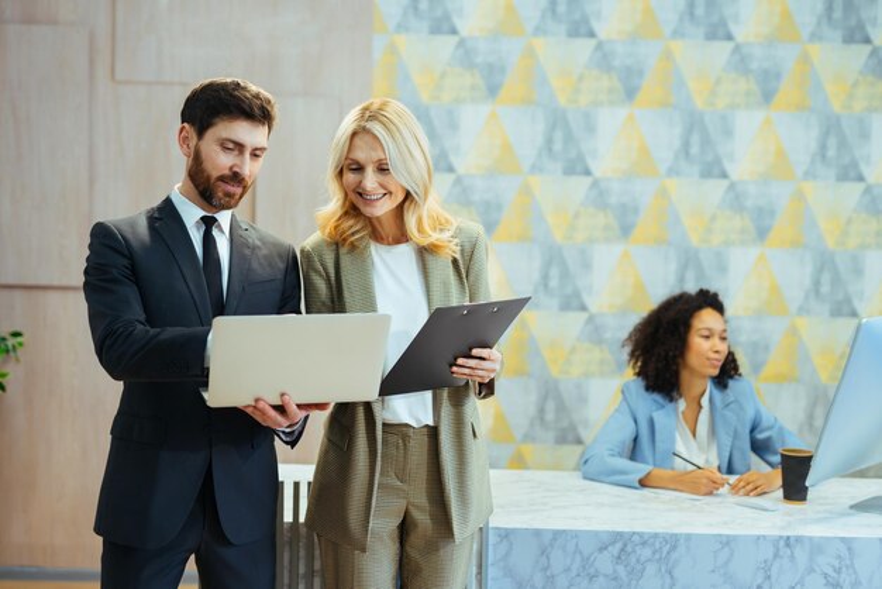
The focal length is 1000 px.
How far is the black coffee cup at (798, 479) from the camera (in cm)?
241.2
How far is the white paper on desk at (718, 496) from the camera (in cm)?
245.5
